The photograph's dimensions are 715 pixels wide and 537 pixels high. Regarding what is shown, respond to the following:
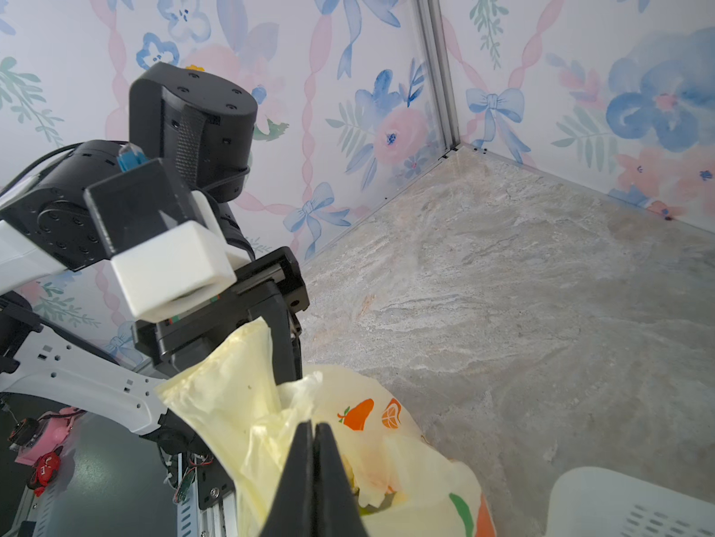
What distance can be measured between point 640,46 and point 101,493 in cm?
109.1

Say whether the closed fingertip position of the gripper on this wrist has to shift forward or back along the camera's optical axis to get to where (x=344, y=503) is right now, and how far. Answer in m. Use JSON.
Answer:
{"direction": "back", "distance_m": 0.027}

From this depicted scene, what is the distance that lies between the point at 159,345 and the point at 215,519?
0.454 m

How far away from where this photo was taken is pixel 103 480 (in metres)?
0.556

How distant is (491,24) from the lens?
0.543m

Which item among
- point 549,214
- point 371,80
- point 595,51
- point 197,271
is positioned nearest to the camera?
point 197,271

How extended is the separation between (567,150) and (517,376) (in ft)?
1.254

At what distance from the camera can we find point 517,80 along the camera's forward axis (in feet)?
1.860

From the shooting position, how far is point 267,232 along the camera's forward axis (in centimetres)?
69.8

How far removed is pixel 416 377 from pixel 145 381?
15.98 inches

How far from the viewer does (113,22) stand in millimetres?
391

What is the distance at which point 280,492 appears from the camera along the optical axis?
6.8cm

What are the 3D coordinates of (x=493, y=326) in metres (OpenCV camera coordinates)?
(0.197, 0.080, 0.476)

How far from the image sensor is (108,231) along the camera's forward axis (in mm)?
88

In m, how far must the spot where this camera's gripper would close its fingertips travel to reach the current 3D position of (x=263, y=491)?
0.028

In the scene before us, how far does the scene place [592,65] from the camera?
0.462 metres

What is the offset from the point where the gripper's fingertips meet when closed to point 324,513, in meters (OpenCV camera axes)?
(0.004, 0.000, -0.028)

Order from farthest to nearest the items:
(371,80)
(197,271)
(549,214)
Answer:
(371,80)
(549,214)
(197,271)

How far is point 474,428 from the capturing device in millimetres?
406

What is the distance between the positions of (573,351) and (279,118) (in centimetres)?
59.3

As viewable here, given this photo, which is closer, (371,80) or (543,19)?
(543,19)

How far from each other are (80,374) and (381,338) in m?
0.430

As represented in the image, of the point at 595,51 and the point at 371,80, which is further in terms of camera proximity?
the point at 371,80

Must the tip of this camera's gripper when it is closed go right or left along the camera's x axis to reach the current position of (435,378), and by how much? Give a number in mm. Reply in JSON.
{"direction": "right", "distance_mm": 123}

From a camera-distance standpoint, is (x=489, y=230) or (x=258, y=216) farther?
(x=258, y=216)

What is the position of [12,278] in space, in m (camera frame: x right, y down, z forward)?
(-0.264, 0.007, 0.197)

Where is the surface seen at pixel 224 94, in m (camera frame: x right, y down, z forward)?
(-0.083, -0.100, 0.176)
